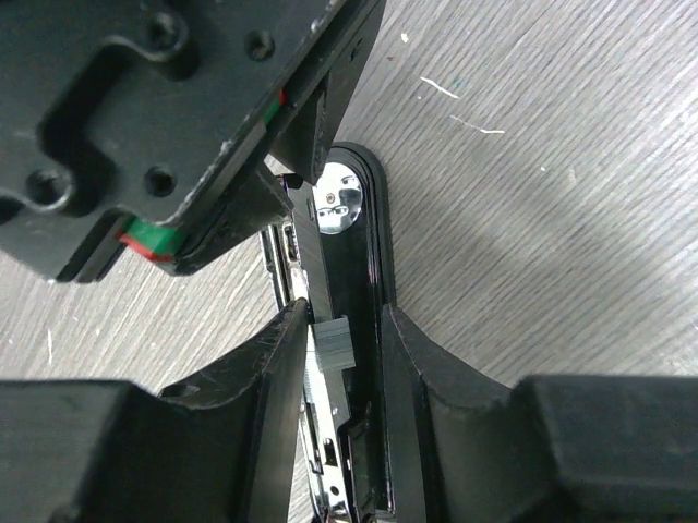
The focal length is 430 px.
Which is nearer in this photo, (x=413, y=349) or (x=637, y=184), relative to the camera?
(x=413, y=349)

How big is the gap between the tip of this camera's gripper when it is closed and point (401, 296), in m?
0.033

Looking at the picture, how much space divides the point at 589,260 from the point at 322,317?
9.2 cm

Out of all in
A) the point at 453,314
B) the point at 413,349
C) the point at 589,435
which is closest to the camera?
the point at 589,435

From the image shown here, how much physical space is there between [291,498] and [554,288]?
6.20 inches

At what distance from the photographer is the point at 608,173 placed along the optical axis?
135 millimetres

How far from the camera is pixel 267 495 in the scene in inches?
3.09

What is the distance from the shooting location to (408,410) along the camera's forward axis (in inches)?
3.34

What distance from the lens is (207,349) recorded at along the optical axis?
22.7cm

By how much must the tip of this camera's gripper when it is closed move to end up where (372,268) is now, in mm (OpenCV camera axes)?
(11, -15, 20)

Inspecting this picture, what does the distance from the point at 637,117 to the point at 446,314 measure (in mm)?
89

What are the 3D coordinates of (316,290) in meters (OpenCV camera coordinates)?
(-0.011, 0.009, 0.151)

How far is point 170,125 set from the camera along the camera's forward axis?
4.9 cm

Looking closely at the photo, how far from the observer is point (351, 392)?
0.543 feet

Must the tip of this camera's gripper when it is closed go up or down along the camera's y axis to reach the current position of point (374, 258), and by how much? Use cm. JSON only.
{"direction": "up", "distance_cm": 1.9}

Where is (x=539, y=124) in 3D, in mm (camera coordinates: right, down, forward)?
(64, -47, 143)

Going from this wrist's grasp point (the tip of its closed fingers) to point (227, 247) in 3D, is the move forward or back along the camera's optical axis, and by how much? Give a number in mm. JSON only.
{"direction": "back", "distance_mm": 65}

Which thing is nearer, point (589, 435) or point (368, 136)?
point (589, 435)

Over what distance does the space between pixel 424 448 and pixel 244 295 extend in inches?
6.21

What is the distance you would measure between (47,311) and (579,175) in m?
0.338

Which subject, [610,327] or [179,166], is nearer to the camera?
[179,166]

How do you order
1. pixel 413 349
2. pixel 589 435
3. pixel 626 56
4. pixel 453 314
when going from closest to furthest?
1. pixel 589 435
2. pixel 413 349
3. pixel 626 56
4. pixel 453 314

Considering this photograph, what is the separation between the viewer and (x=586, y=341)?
14.2 centimetres

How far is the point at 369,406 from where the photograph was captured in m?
0.167

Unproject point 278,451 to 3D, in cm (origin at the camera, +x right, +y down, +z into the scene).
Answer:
(-1.5, 4.0, 8.9)

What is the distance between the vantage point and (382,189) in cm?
16.9

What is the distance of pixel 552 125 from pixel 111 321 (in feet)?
0.861
